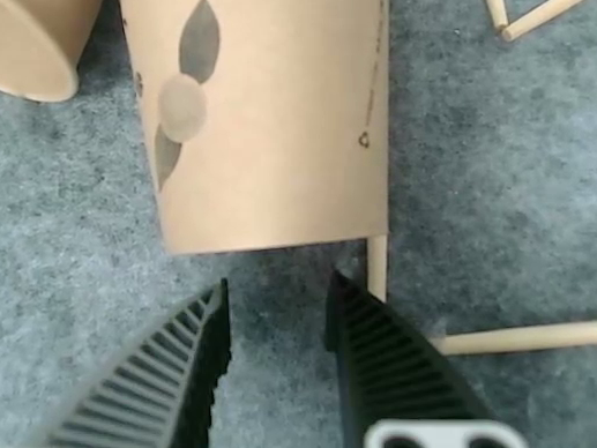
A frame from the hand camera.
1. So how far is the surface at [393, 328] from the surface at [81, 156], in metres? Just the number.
0.093
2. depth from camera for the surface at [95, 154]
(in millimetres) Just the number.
138
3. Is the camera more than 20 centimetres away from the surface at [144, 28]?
No
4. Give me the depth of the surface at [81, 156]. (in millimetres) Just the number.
139
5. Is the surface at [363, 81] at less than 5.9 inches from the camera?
Yes
